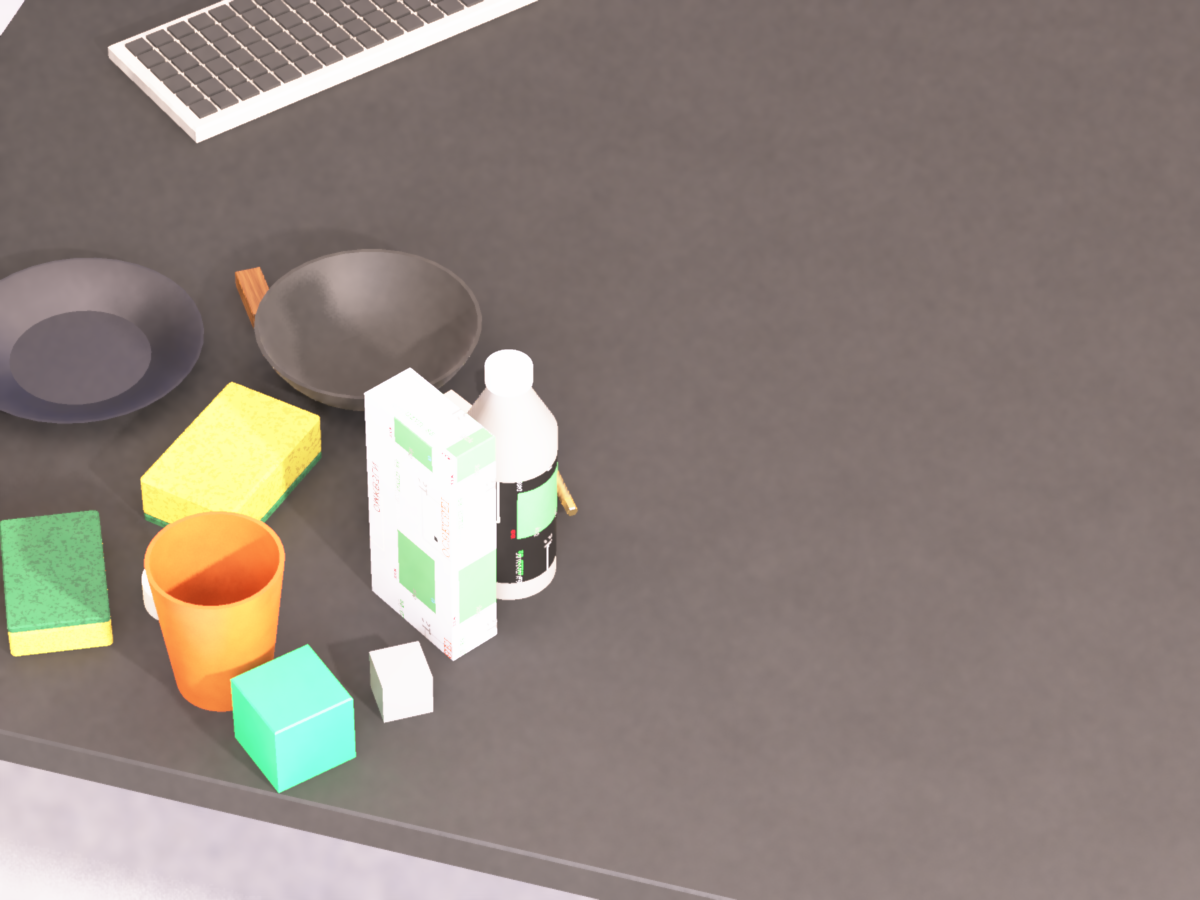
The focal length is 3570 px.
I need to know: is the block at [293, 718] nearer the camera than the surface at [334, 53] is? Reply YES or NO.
YES
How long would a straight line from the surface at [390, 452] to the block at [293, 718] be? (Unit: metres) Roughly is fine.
0.2 m
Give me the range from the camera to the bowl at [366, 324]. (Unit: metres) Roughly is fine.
2.6 m
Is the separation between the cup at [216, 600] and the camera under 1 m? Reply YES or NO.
NO
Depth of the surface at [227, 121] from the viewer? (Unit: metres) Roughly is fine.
2.7 m
